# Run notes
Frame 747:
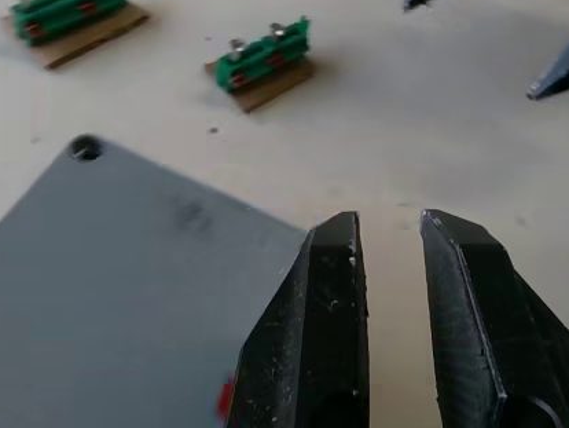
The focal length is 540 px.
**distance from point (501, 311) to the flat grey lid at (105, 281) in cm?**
Estimated: 8.4 cm.

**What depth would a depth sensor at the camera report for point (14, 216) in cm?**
Somewhere near 12.4 cm.

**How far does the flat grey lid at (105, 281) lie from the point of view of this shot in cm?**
12.0 cm or so.

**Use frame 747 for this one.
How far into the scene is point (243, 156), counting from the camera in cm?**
That's 20.7 cm.

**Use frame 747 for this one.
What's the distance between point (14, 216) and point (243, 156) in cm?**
9.6 cm

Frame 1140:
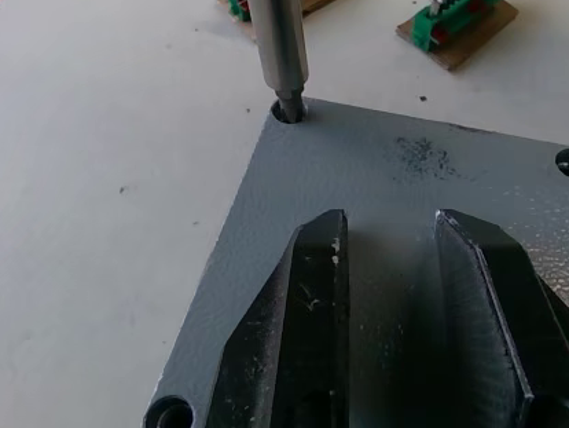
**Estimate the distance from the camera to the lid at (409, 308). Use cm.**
9.3 cm.

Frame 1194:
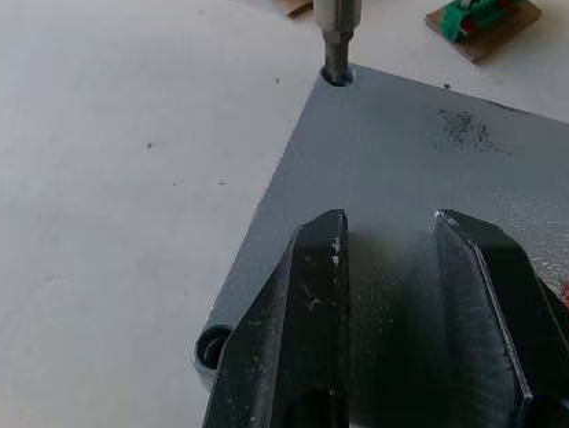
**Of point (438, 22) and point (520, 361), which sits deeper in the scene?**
The more distant is point (438, 22).

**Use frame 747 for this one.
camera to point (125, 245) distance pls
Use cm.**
Point (125, 245) sits about 12.4 cm away.

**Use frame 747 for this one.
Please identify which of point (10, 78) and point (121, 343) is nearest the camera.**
Point (121, 343) is closest.

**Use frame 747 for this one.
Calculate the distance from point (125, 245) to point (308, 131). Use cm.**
roughly 11.4 cm

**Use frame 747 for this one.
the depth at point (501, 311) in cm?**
Maybe 6.5 cm.

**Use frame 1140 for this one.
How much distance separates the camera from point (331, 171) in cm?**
11.0 cm from the camera.

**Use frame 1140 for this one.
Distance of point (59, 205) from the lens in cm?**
17.9 cm.

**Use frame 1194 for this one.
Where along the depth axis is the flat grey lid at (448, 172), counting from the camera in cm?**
Roughly 11.0 cm from the viewpoint.

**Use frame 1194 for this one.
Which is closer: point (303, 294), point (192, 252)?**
Point (303, 294) is closest.

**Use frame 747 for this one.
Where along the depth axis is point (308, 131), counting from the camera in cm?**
It's about 22.0 cm away.

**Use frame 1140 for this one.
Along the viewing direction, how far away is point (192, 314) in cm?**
9.7 cm.

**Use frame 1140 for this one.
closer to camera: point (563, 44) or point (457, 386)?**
The nearer one is point (457, 386).

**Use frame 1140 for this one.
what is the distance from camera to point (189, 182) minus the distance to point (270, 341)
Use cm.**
That's about 11.0 cm.

